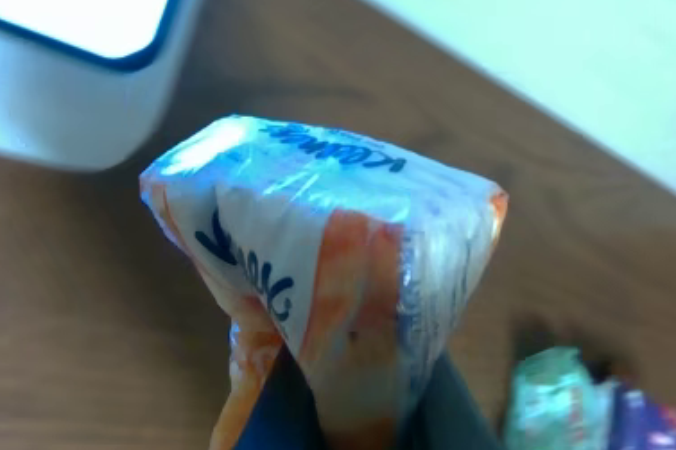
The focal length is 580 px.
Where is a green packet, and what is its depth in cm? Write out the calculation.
Pixel: (558, 424)
Opposite edges: (509, 411), (610, 426)
Span in the image = √((610 − 509)² + (426 − 411)²) = 102 px
Real span ≈ 6.8 cm
Distance from the camera = focal length × real span ÷ span in the image = 580 × 6.8 ÷ 102 = 38.7 cm
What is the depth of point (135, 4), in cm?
20.3
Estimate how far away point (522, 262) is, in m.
0.437
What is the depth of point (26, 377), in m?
0.223
